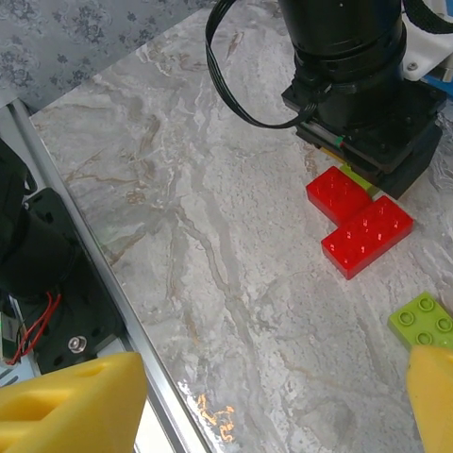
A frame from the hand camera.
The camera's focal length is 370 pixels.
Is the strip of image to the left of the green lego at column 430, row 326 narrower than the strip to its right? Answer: No.
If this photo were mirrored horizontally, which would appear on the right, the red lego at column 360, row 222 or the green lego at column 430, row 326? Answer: The red lego.
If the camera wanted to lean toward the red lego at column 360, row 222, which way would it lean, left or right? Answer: Right.
